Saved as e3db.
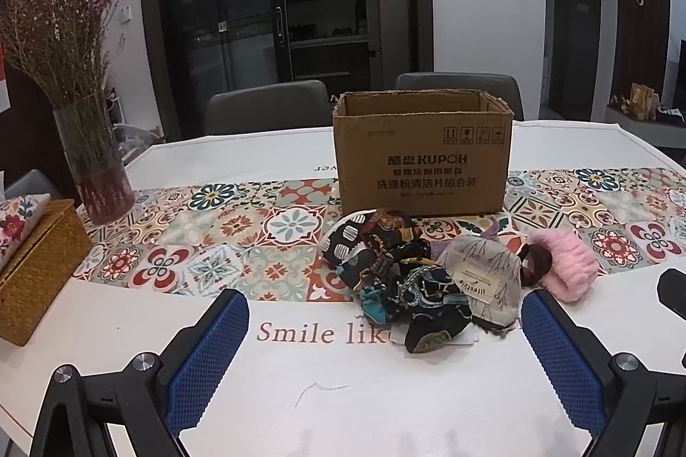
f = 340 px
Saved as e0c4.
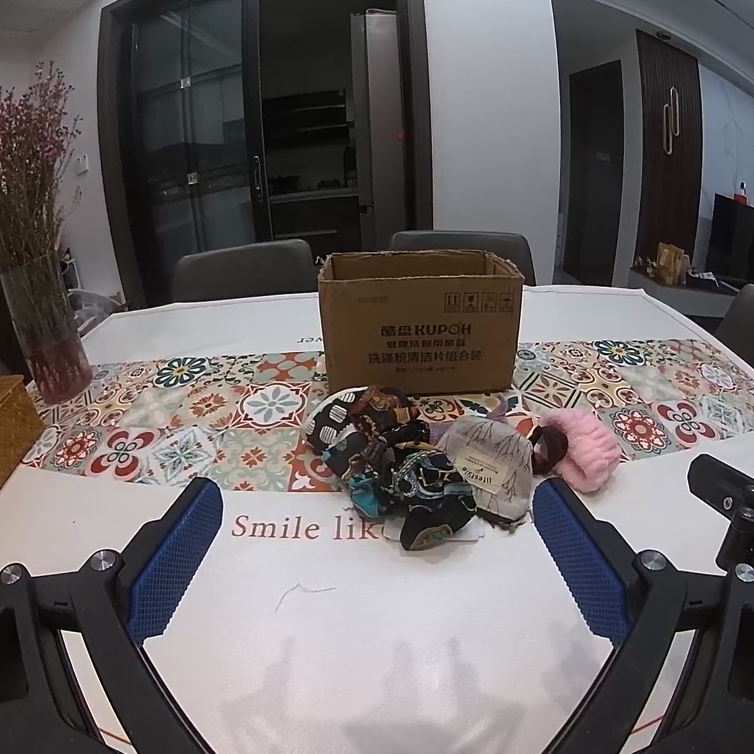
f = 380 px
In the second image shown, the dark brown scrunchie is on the right.
